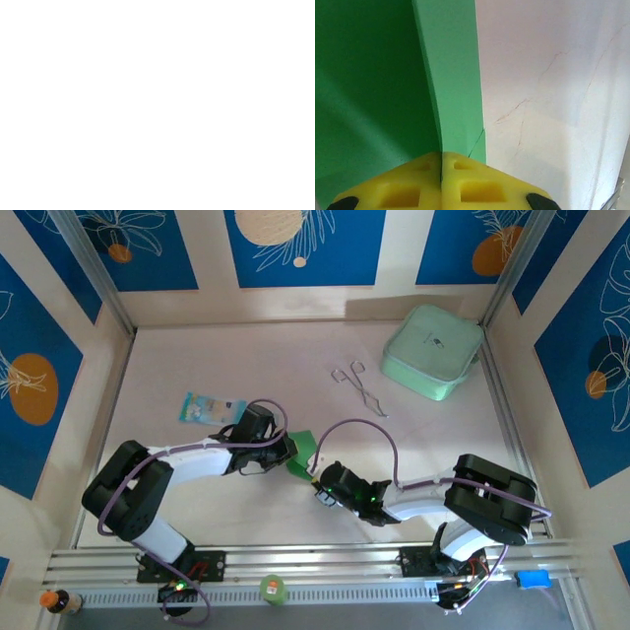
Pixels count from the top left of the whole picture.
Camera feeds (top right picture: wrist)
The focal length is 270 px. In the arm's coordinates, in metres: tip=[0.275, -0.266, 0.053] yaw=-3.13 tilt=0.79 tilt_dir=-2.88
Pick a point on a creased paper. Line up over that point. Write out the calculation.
Creased paper: pixel (355, 74)
Where the gripper would land: (387, 132)
Gap right in the image ≈ -0.012 m
Gap up in the image ≈ 0.029 m
Image right, in the arm's axes = (cos(yaw), sin(yaw)) = (cos(-3.13), sin(-3.13)) = (-1.000, -0.012)
Image up, in the arm's axes = (-sin(yaw), cos(yaw)) = (0.012, -1.000)
Move = gap right · image right + gap up · image up = -0.012 · (-1.000, -0.012) + 0.029 · (0.012, -1.000) = (0.012, -0.029) m
Target = tip + move = (0.275, -0.266) + (0.012, -0.029) = (0.287, -0.295) m
Length of the move = √(0.012² + (-0.029)²) = 0.031 m
Lined up to begin with (within 0.02 m)? 0.031 ≥ 0.02, so no
